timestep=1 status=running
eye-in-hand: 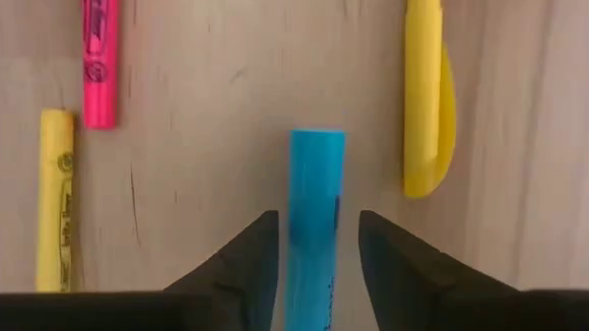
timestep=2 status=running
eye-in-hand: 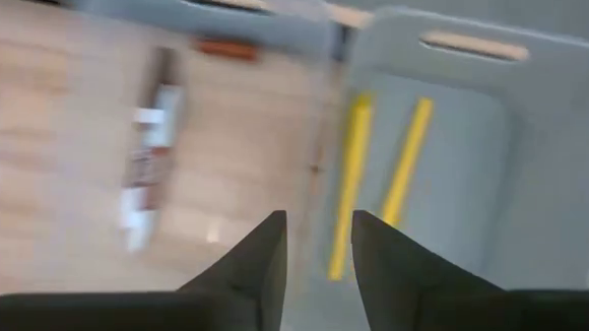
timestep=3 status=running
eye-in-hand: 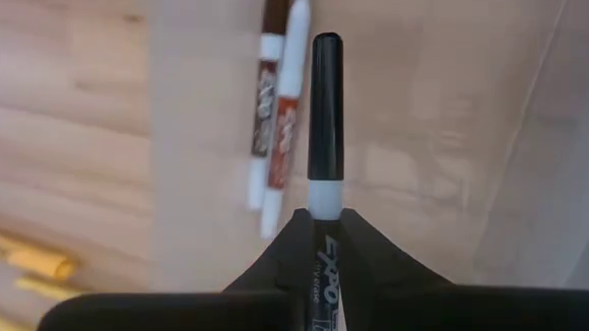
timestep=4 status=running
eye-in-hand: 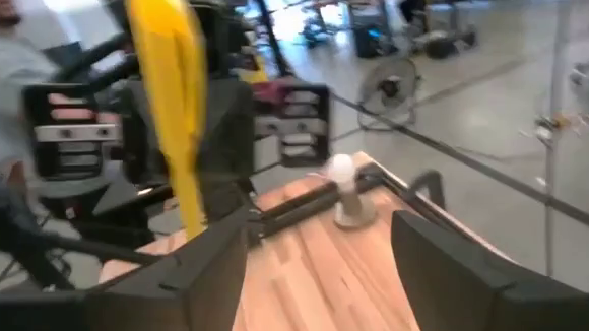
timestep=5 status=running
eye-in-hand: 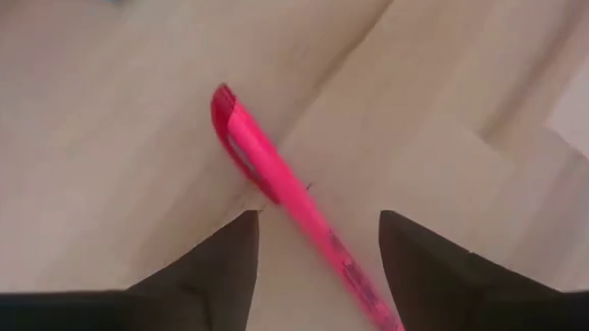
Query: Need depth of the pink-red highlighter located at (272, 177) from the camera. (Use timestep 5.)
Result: 0.131 metres
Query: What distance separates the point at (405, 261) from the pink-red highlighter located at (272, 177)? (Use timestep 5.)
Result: 0.062 metres
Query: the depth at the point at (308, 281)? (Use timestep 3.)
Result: 0.063 metres
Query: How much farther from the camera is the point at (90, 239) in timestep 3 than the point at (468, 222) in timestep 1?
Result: 0.111 metres
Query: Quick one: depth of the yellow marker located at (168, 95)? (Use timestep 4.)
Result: 0.100 metres
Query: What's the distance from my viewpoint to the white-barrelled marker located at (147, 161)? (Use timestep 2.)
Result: 0.243 metres
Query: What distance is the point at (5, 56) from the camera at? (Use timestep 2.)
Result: 0.263 metres
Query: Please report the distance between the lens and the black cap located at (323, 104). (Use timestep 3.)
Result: 0.102 metres
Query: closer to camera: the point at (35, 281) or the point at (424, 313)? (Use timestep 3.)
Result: the point at (424, 313)
